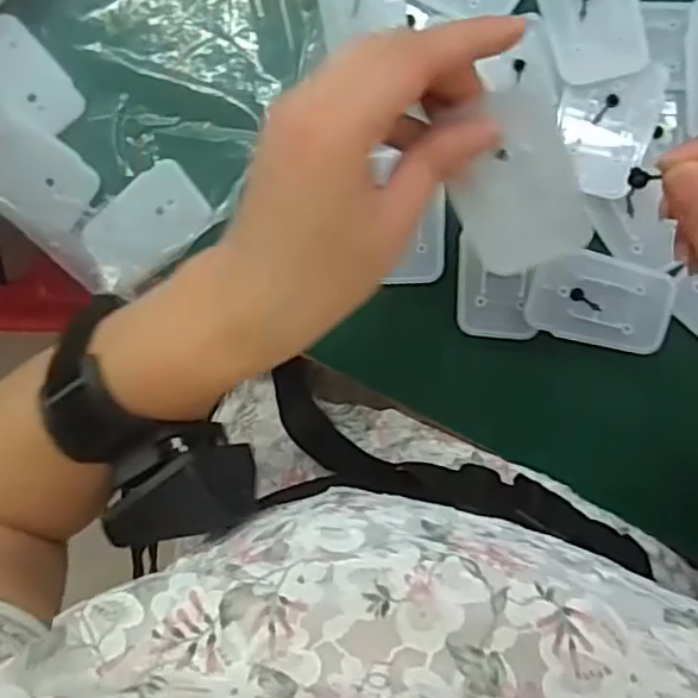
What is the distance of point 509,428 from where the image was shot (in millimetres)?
447

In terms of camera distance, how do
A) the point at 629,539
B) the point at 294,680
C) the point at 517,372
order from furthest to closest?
1. the point at 517,372
2. the point at 629,539
3. the point at 294,680

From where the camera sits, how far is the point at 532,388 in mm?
442

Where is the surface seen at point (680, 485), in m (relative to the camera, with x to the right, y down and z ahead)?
(0.177, 0.070, 0.381)

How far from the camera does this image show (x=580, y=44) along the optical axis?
32.7 centimetres

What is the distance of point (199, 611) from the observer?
0.207 meters

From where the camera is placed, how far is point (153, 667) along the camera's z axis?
20.5 centimetres

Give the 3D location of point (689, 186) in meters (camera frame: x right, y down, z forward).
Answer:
(0.106, -0.051, 0.211)

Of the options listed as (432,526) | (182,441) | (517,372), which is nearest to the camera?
(432,526)

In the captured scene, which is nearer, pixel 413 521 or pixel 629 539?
pixel 413 521

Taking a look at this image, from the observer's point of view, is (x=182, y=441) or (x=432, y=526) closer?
(x=432, y=526)

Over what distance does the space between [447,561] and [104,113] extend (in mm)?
300

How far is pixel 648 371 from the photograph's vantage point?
39.6 centimetres

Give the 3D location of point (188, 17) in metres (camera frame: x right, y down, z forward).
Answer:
(-0.087, -0.181, 0.358)

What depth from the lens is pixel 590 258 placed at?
353 mm

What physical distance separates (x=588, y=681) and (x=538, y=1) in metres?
0.296

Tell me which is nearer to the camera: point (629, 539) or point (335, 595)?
point (335, 595)

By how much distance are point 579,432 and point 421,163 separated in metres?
0.249

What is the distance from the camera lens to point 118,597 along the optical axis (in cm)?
21.2

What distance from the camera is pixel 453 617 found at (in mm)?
207

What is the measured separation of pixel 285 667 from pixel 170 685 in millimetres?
31

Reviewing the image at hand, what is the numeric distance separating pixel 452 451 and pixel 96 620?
0.669 ft

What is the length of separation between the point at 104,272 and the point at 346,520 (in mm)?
193
